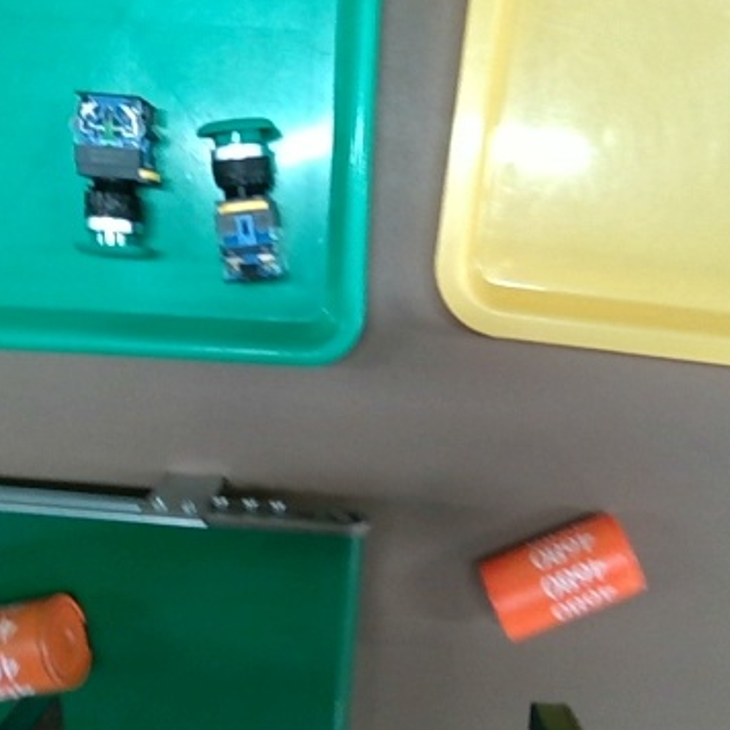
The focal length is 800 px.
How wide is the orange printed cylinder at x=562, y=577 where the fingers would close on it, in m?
0.049

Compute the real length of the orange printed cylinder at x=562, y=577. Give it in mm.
84

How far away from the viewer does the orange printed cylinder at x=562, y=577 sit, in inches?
17.0

